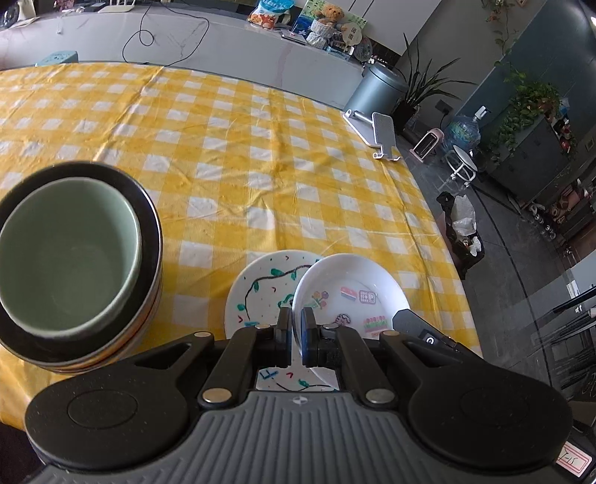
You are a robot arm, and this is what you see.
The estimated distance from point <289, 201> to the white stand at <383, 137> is 28 cm.
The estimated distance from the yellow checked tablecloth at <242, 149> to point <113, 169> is 22 cm.
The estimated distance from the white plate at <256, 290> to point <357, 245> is 15 cm.
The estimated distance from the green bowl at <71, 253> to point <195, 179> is 17 cm.
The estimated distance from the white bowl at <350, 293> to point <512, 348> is 148 cm.
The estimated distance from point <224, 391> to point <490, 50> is 240 cm.
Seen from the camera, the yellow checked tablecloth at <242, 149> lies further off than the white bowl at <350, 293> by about 16 cm.
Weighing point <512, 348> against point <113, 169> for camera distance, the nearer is point <113, 169>.
